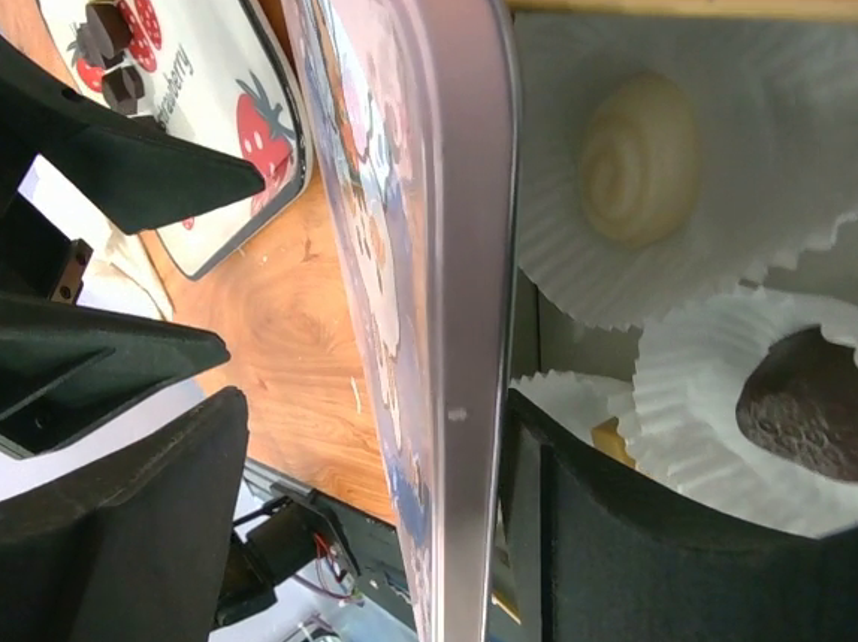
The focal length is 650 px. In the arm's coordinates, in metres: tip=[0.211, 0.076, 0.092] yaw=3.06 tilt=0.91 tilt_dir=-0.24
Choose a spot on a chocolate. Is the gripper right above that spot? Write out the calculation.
Chocolate: at (816, 411)
Going straight down, the gripper lands at: (590, 271)
Offset right in the image ≈ 0.068 m
Offset up in the image ≈ 0.018 m, ignoring height (the point only appears below the landing spot because of the viewpoint)
Image right, in the arm's axes = (cos(yaw), sin(yaw)) = (cos(3.06), sin(3.06)) = (-0.997, 0.082)
Image up, in the arm's axes = (-sin(yaw), cos(yaw)) = (-0.082, -0.997)
Move = offset right * image right + offset up * image up = 0.068 * (-0.997, 0.082) + 0.018 * (-0.082, -0.997) = (-0.069, -0.012) m
Target = tip + move = (0.211, 0.076) + (-0.069, -0.012) = (0.142, 0.064) m
Length of the move = sqrt((-0.069)^2 + (-0.012)^2) = 0.070 m
Lined up (within 0.02 m)? 0.070 >= 0.02, so no
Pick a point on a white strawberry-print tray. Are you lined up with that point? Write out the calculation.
White strawberry-print tray: at (221, 100)
Going straight down, the gripper lands at: (590, 271)
Offset right in the image ≈ -0.235 m
Offset up in the image ≈ -0.029 m, ignoring height (the point only appears above the landing spot because of the viewpoint)
Image right, in the arm's axes = (cos(yaw), sin(yaw)) = (cos(3.06), sin(3.06)) = (-0.997, 0.082)
Image up, in the arm's axes = (-sin(yaw), cos(yaw)) = (-0.082, -0.997)
Move = offset right * image right + offset up * image up = -0.235 * (-0.997, 0.082) + (-0.029) * (-0.082, -0.997) = (0.237, 0.010) m
Target = tip + move = (0.211, 0.076) + (0.237, 0.010) = (0.448, 0.086) m
Length of the move = sqrt(0.237^2 + 0.010^2) = 0.237 m
Lined up (within 0.02 m)? 0.237 >= 0.02, so no
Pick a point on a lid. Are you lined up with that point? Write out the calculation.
Lid: at (402, 26)
Going straight down, the gripper lands at: (590, 271)
Offset right in the image ≈ 0.015 m, ignoring height (the point only appears left of the landing spot because of the viewpoint)
Offset up in the image ≈ 0.088 m
Image right, in the arm's axes = (cos(yaw), sin(yaw)) = (cos(3.06), sin(3.06)) = (-0.997, 0.082)
Image up, in the arm's axes = (-sin(yaw), cos(yaw)) = (-0.082, -0.997)
Move = offset right * image right + offset up * image up = 0.015 * (-0.997, 0.082) + 0.088 * (-0.082, -0.997) = (-0.022, -0.087) m
Target = tip + move = (0.211, 0.076) + (-0.022, -0.087) = (0.189, -0.011) m
Length of the move = sqrt((-0.022)^2 + (-0.087)^2) = 0.090 m
Lined up (within 0.02 m)? 0.090 >= 0.02, so no
